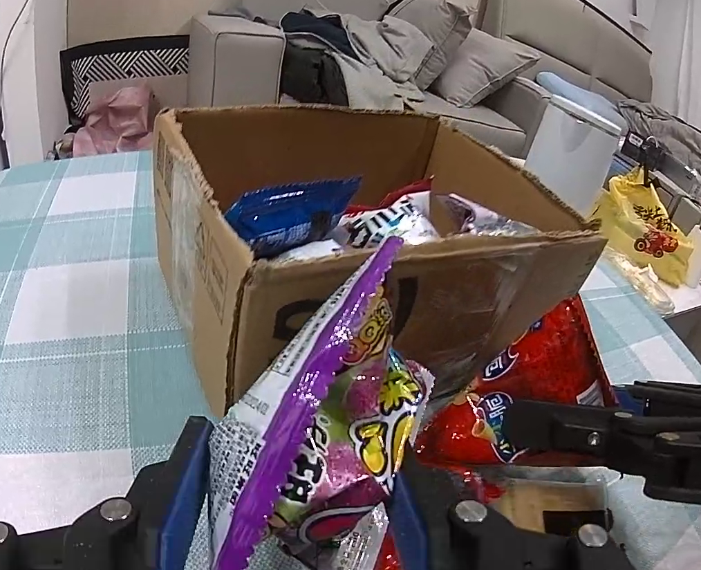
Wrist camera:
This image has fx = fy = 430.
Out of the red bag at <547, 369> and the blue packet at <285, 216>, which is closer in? The red bag is closest.
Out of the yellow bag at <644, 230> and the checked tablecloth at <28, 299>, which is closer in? The checked tablecloth is closest.
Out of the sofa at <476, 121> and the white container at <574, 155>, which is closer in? The white container is closest.
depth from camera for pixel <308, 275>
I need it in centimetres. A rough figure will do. Depth: 14 cm.
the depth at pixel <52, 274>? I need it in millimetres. Pixel <52, 274> sits about 288 mm away.
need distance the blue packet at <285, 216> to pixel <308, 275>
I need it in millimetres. Approximately 91 mm.
